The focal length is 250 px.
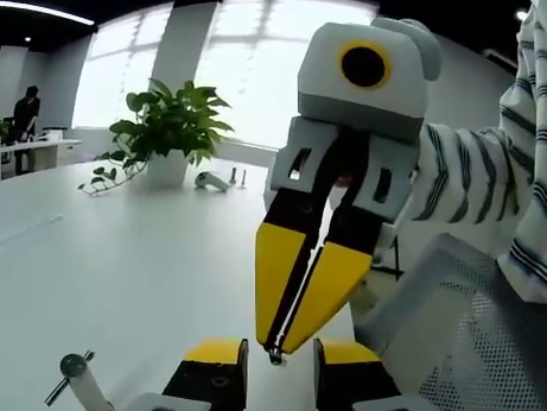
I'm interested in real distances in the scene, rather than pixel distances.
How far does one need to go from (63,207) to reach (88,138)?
11.021ft

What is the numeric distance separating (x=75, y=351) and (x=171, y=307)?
0.126m

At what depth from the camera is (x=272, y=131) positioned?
2.364 metres

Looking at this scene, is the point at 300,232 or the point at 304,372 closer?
the point at 300,232

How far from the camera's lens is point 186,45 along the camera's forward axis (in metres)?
2.298

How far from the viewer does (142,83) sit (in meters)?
2.581

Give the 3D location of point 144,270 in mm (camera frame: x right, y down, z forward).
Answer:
(-181, 86, 309)

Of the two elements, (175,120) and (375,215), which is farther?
(175,120)

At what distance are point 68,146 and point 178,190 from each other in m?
2.738

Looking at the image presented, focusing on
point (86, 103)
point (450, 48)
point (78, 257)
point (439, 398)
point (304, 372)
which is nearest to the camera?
point (439, 398)

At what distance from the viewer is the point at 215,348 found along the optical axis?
3.46 inches

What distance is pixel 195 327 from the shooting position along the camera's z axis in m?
0.231

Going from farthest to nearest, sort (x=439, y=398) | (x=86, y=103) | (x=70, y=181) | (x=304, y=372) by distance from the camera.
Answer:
(x=86, y=103) > (x=70, y=181) > (x=304, y=372) > (x=439, y=398)

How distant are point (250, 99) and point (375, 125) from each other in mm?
2435

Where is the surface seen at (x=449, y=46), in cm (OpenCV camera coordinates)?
(174.5, -167.2, 170.5)

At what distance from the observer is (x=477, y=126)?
70.72 inches

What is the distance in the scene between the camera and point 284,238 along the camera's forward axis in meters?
0.104

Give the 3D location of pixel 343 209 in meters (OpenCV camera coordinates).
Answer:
(0.032, 0.002, 0.113)

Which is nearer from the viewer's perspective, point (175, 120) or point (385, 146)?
point (385, 146)

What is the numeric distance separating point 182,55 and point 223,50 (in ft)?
1.621

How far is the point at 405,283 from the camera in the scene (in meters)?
0.255

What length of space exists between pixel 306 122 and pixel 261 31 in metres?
2.679

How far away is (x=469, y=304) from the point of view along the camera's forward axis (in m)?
0.172
